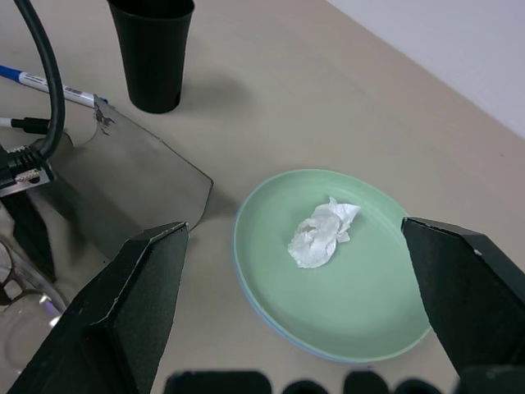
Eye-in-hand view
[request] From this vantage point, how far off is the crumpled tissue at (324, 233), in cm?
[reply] 30.6 cm
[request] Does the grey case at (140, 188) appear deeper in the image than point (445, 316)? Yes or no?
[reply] yes
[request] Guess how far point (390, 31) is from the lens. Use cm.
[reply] 63.2 cm
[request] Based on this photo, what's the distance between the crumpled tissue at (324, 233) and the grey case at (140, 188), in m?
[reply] 0.180 m
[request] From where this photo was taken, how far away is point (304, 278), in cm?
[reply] 28.2 cm
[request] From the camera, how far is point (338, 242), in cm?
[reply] 31.0 cm
